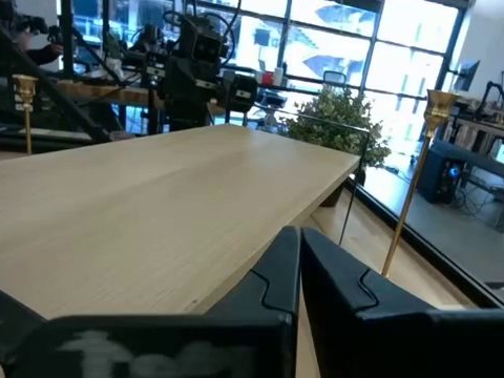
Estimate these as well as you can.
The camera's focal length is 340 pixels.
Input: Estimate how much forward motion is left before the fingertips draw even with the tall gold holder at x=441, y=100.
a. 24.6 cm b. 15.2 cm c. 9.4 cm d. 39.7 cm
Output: a.
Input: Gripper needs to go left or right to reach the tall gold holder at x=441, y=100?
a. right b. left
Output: a.
